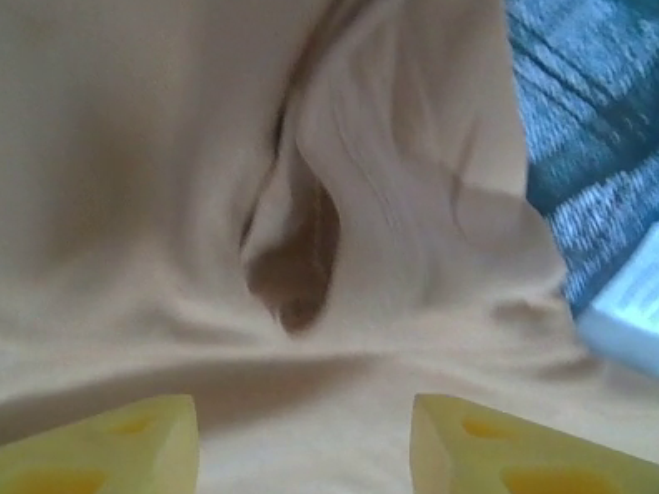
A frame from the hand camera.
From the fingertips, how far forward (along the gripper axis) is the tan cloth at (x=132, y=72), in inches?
1.0

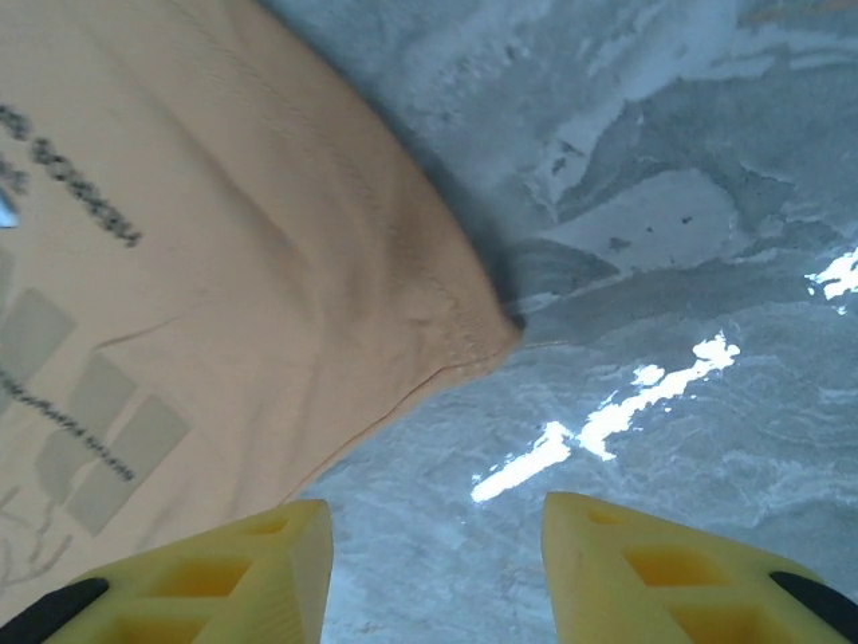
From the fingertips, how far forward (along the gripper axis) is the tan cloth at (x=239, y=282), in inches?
2.4

